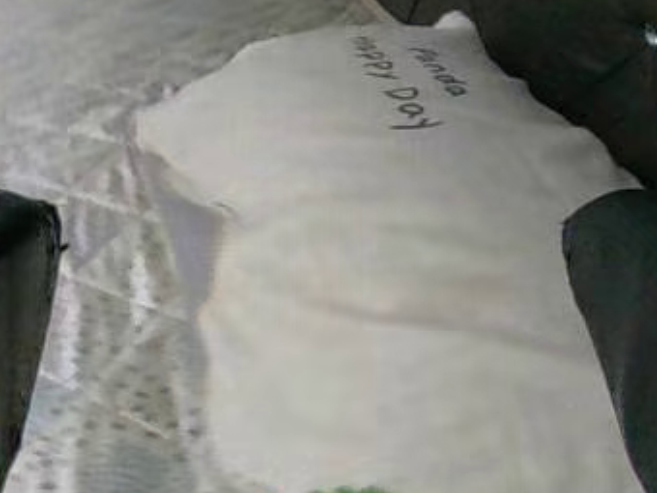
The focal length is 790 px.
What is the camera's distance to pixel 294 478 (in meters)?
0.37

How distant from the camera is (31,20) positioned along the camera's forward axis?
1.08 m

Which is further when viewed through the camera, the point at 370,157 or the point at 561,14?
the point at 561,14

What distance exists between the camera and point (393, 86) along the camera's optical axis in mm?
543

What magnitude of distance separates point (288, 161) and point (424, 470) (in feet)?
0.74

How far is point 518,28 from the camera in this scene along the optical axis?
69.6 cm

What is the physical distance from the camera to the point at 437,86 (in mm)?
544

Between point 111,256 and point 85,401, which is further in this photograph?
point 111,256

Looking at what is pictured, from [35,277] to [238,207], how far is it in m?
0.41

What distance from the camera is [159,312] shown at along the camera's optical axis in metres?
0.63

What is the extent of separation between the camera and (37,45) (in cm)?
100.9

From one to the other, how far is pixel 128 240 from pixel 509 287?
1.319ft

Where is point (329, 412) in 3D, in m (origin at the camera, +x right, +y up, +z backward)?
(0.000, -0.078, -0.383)

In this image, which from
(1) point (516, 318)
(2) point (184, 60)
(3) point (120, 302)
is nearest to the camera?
(1) point (516, 318)

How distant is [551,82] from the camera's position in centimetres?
67.4

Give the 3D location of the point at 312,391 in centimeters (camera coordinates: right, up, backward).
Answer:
(-0.9, -7.0, -39.4)

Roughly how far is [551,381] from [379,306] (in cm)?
8.9

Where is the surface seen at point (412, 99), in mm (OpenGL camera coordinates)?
(56, 99, -527)

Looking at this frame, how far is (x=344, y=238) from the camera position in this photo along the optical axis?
44.2 cm

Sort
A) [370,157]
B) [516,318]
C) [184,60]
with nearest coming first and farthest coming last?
[516,318] < [370,157] < [184,60]

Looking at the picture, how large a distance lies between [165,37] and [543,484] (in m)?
0.80

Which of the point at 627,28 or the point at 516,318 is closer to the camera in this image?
the point at 516,318

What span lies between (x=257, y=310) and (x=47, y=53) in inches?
27.75
